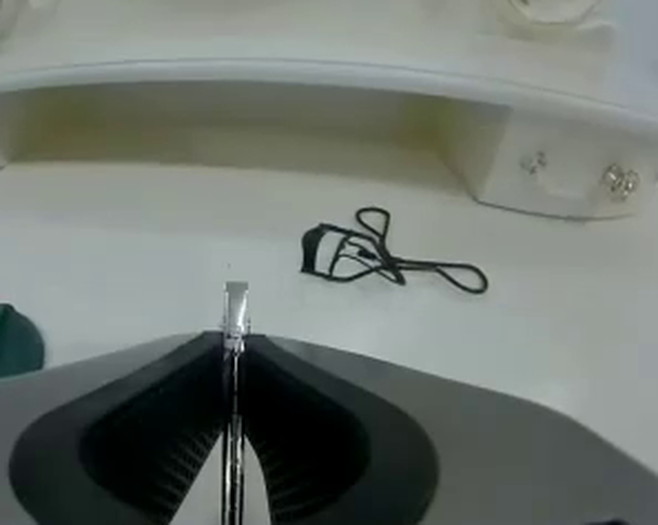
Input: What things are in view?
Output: Eyelash curler, off-white desk, small drawer, dark green object, gripper
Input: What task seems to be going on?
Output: The gripper may be about to pick up the eyelash curler.
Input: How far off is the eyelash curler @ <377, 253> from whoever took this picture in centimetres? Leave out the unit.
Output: 19.2
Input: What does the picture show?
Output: A gripper is held over an off-white surface where a black eyelash curler lies near a small drawer and an open recess.
